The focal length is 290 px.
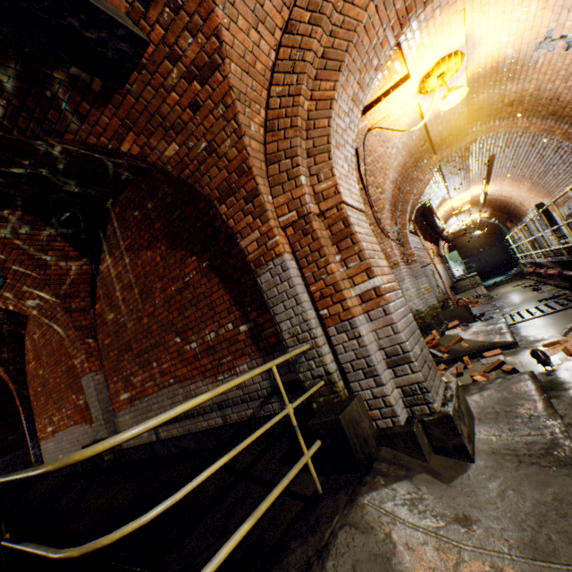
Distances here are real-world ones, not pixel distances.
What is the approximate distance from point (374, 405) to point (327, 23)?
11.8 ft

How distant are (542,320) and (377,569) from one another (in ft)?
22.3

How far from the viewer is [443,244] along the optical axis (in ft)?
70.1

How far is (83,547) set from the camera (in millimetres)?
1251

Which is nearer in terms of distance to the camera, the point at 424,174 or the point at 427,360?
the point at 427,360

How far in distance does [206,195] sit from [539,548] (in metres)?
3.76

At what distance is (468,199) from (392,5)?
48.3 ft

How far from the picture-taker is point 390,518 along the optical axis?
1.81 meters

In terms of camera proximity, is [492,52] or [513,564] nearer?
[513,564]

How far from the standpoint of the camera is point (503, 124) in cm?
711

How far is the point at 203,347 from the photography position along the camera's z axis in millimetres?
4023

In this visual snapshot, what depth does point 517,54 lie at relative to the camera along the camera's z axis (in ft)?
15.8

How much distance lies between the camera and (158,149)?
126 inches

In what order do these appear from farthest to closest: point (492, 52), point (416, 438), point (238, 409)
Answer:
point (492, 52)
point (238, 409)
point (416, 438)

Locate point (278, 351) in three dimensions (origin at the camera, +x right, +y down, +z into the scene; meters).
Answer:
(-0.09, 0.76, 3.32)

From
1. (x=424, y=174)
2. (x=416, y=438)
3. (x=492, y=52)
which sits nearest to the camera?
(x=416, y=438)

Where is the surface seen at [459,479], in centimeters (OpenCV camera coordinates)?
(129, 144, 212)

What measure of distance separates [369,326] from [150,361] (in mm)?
3753

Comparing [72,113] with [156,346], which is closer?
[72,113]

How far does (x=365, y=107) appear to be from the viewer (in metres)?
5.01

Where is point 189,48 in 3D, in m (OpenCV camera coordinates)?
(-0.86, -2.12, 2.55)

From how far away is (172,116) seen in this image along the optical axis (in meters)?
2.95

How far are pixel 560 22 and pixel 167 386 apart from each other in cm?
793
